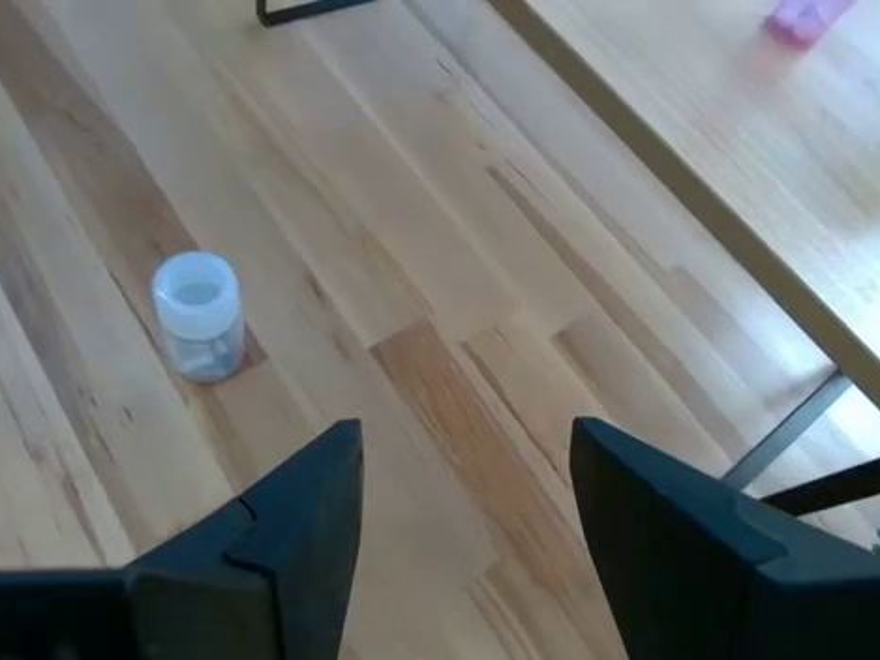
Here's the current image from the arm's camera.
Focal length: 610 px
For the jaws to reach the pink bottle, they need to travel 14.6 cm to the right, 8.9 cm up and 17.9 cm forward.
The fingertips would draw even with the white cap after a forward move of 13.4 cm.
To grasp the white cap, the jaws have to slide left.
